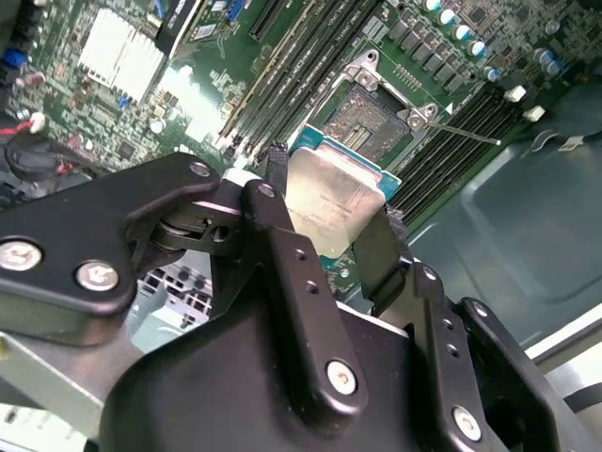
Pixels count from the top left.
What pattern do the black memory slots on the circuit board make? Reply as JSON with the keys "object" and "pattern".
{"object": "memory slots", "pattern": "parallel lines"}

Determine whether the cpu near (329, 188) is positioned at a distance of less than 3.3 inches from the camera. (Y/N)
N

Report the point-to-point distance between the cpu near (329, 188) and the open socket near (369, 118).
5.4 inches

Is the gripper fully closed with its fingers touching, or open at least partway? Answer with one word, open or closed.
Open

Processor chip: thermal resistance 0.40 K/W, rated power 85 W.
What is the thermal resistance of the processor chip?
The processor chip's thermal resistance is 0.40 K/W.

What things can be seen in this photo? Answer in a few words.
Black gripper, processor chip, green circuit board, socket, memory slots

